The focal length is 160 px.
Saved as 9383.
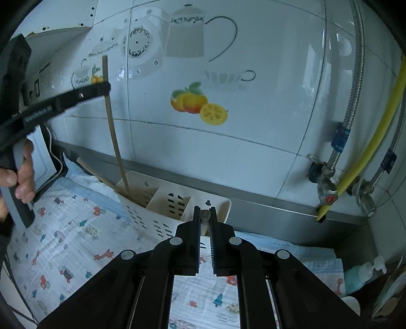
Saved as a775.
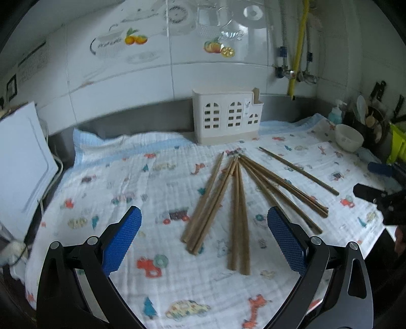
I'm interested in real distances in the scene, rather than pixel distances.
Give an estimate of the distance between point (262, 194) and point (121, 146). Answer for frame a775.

0.379m

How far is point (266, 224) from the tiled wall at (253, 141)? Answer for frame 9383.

0.187m

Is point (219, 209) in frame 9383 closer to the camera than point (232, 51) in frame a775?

Yes

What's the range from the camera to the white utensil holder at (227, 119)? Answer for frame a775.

0.383m

